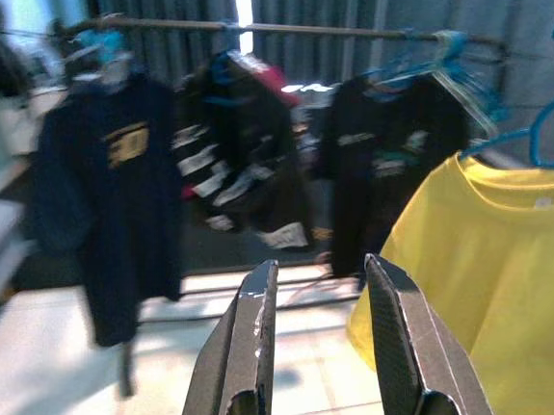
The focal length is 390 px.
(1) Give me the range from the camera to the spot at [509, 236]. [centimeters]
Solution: approx. 37 cm
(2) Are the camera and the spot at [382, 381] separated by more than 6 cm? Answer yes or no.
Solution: yes
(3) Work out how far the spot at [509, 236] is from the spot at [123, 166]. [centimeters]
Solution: approx. 75 cm
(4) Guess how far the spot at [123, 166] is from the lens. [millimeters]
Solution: approx. 858 mm
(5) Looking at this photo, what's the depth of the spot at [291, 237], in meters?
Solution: approx. 0.98 m
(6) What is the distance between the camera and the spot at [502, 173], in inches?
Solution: approx. 16 in
